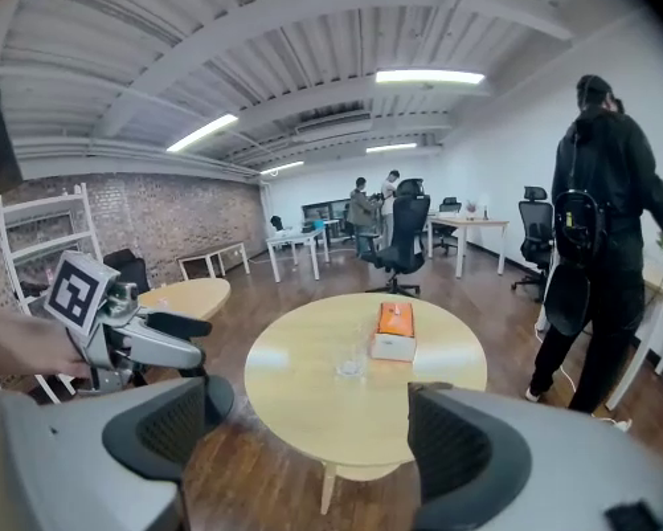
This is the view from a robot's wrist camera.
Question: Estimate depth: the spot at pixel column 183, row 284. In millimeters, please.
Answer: Around 1164 millimeters.

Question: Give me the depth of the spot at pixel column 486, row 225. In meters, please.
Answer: Around 2.314 meters.

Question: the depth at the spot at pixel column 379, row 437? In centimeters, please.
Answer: Around 24.2 centimeters.

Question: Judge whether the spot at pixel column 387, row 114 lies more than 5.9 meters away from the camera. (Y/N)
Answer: N.

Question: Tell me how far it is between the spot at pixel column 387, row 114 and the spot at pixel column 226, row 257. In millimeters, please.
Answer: Around 4921 millimeters.

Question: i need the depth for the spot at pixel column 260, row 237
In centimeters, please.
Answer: Around 628.7 centimeters.

